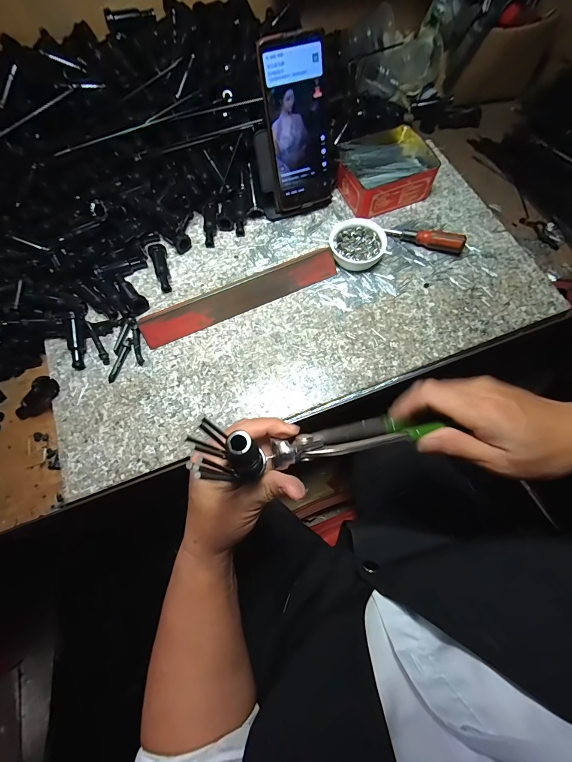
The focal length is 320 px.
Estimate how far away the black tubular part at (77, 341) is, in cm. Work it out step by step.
Edge pixels: (72, 312), (78, 371)
Actual size across the view ≈ 7.2 cm
Size in the image = √((78 − 72)² + (371 − 312)²) = 59 px
Distance = focal length × actual size / size in the image = 320 × 7.2 / 59 = 39.1 cm
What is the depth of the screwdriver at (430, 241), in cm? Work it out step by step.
Edge pixels: (384, 230), (465, 247)
Actual size across the view ≈ 11.2 cm
Size in the image = √((465 − 384)² + (247 − 230)²) = 83 px
Distance = focal length × actual size / size in the image = 320 × 11.2 / 83 = 43.2 cm
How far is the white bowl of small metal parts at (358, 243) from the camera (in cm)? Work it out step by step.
Edge pixels: (328, 242), (387, 242)
Actual size across the view ≈ 7.9 cm
Size in the image = 387 − 328 = 59 px
Distance = focal length × actual size / size in the image = 320 × 7.9 / 59 = 42.8 cm
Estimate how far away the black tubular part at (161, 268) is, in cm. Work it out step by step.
Edge pixels: (153, 243), (171, 292)
Actual size across the view ≈ 7.0 cm
Size in the image = √((171 − 153)² + (292 − 243)²) = 52 px
Distance = focal length × actual size / size in the image = 320 × 7.0 / 52 = 43.1 cm
